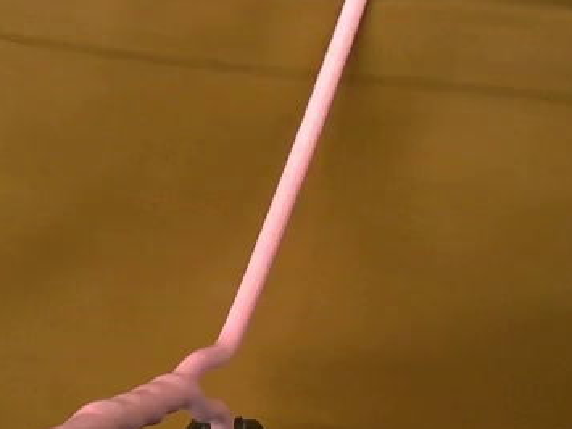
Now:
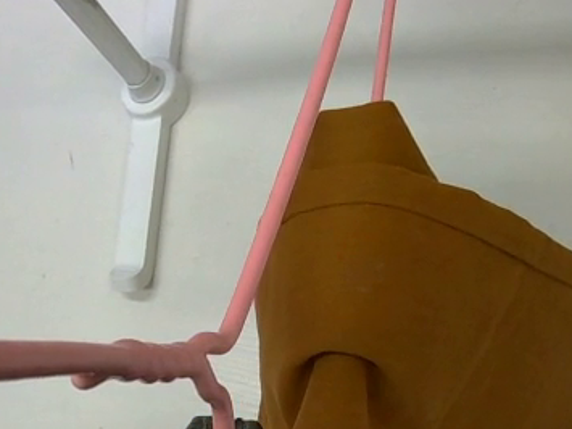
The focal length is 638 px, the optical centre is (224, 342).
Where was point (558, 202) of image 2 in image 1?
out of view
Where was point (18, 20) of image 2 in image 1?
out of view
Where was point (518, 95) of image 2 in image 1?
out of view
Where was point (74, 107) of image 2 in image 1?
out of view
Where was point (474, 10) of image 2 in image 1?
out of view
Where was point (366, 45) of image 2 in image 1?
out of view
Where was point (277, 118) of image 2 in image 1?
out of view
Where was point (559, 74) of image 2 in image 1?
out of view
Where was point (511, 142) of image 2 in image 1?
out of view
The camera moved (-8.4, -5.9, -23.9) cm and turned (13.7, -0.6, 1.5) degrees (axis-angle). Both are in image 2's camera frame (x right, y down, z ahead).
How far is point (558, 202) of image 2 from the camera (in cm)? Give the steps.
In image 1: out of view, so can't triangulate
Depth ≈ 44.2 cm
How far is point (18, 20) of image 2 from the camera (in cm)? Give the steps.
In image 1: out of view, so can't triangulate
Depth ≈ 67.4 cm
